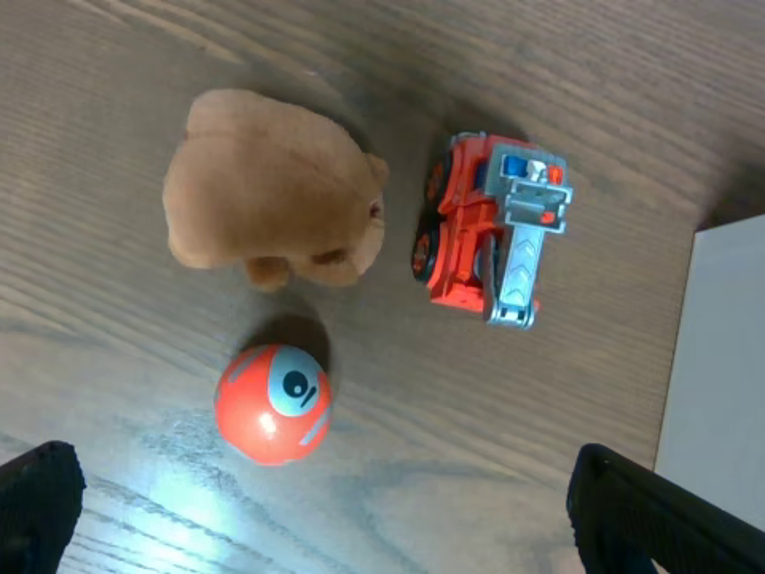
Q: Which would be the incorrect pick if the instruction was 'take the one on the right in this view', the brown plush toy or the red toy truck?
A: the brown plush toy
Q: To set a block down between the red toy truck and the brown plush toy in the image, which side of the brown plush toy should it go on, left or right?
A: right
